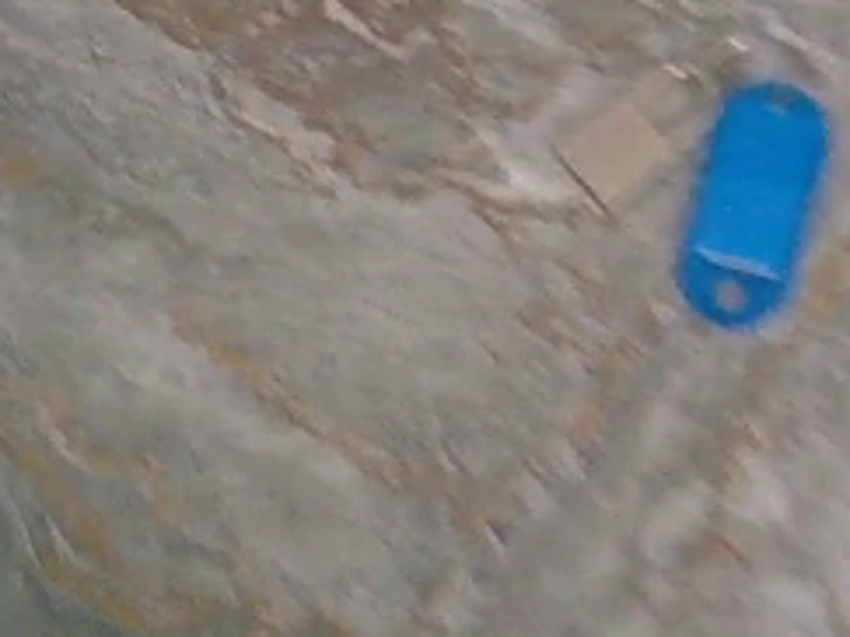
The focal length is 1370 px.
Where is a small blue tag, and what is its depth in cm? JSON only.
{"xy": [750, 194], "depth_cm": 26.3}
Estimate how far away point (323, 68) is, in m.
0.278
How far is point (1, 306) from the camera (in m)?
0.274
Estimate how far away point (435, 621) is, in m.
0.256
